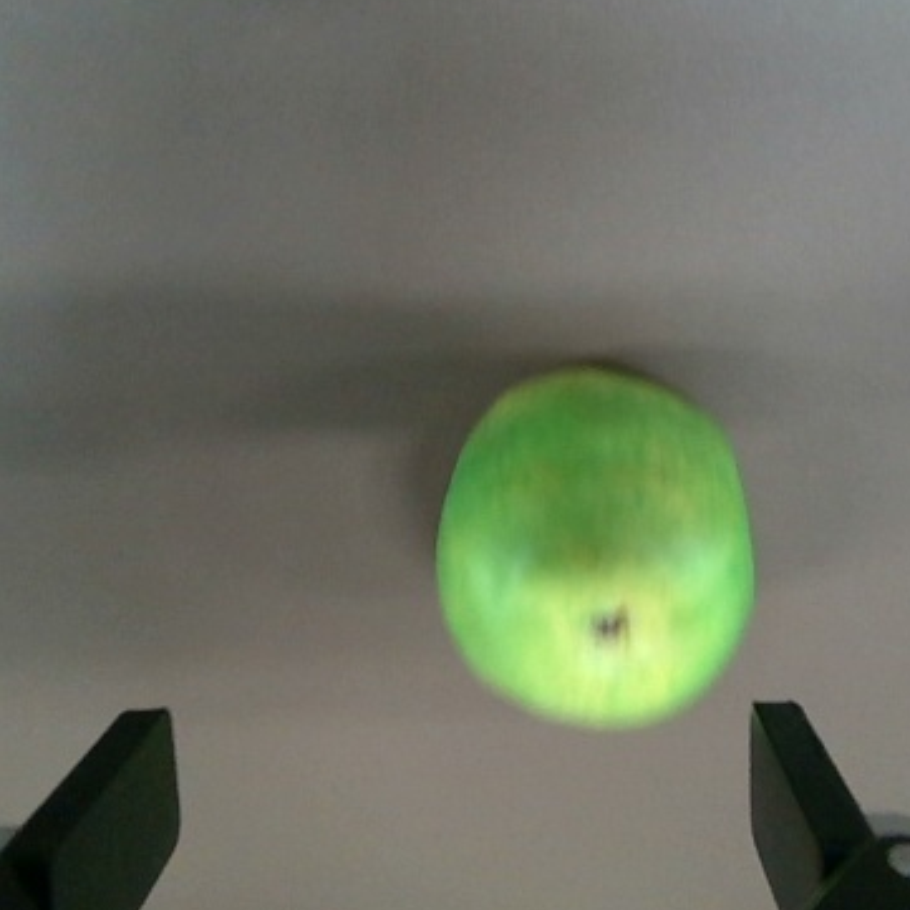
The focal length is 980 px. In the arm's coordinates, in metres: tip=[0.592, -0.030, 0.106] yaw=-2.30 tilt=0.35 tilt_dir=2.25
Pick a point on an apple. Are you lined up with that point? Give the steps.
Apple: pixel (591, 528)
Going straight down, the gripper lands at: (490, 521)
Error right in the image: about 0.021 m
Error up in the image: about 0.002 m
Image right, in the arm's axes = (cos(yaw), sin(yaw)) = (cos(-2.30), sin(-2.30)) = (-0.666, -0.746)
Image up, in the arm's axes = (-sin(yaw), cos(yaw)) = (0.746, -0.666)
Move = error right * image right + error up * image up = 0.021 * (-0.666, -0.746) + 0.002 * (0.746, -0.666) = (-0.012, -0.017) m
New position = tip + move = (0.592, -0.030) + (-0.012, -0.017) = (0.580, -0.047) m
Distance to move = sqrt((-0.012)^2 + (-0.017)^2) = 0.021 m
Lined up (within 0.02 m)? 0.021 >= 0.02, so no
